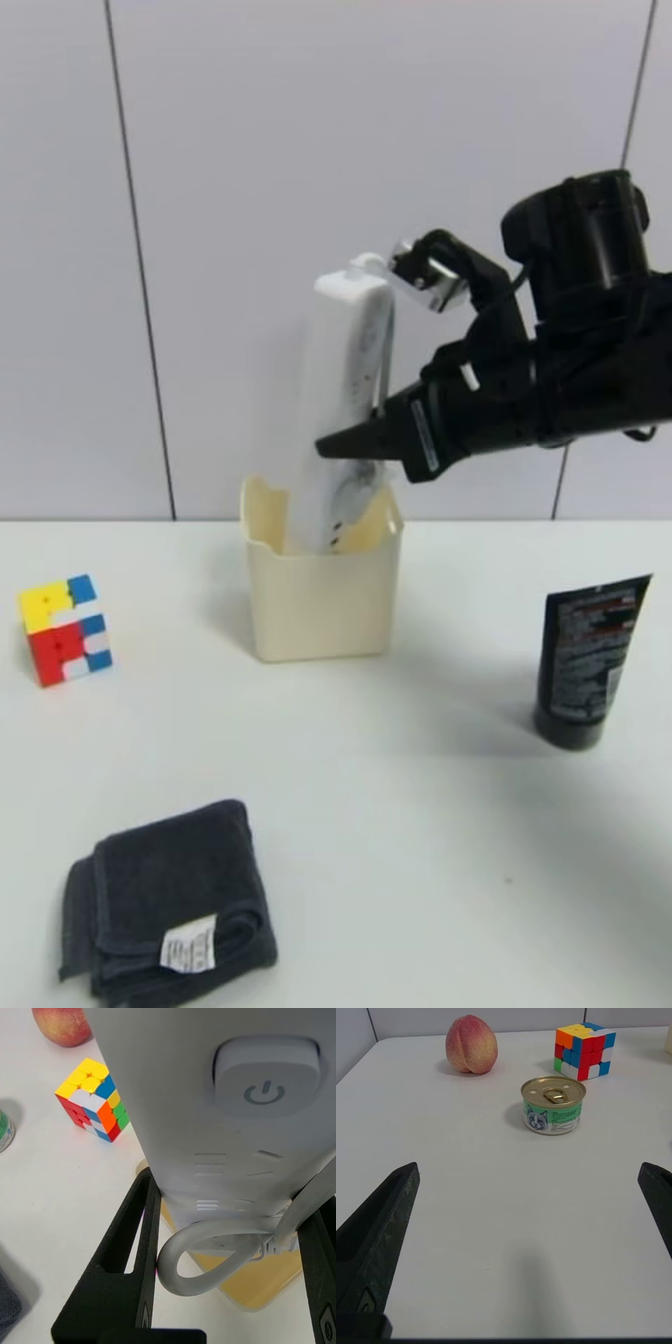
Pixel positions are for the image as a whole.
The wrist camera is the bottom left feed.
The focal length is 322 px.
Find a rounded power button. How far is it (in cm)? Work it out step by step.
Location: (265, 1075)
Edge pixels: (213, 1077), (320, 1077)
Size in pixels = 320 - 213 = 107 px
Actual size: about 1.9 cm
Distance from the camera = focal length * actual size / size in pixels = 322 * 1.9 / 107 = 5.7 cm
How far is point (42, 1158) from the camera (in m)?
0.358
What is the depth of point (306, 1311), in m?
0.278
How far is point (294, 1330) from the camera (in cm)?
27.3
